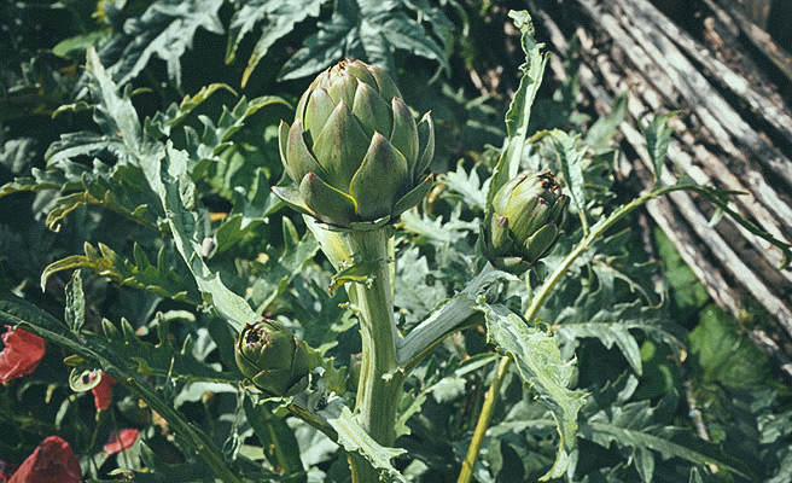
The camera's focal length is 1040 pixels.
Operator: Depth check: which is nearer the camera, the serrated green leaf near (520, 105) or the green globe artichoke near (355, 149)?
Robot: the green globe artichoke
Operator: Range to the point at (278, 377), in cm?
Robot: about 61.9 centimetres
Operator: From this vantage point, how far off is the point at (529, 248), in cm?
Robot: about 63.6 centimetres
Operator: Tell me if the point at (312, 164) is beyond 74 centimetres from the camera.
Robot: no
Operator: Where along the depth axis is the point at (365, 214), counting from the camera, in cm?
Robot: about 59.8 centimetres
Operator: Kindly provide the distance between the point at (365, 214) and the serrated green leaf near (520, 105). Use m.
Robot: about 0.155 metres
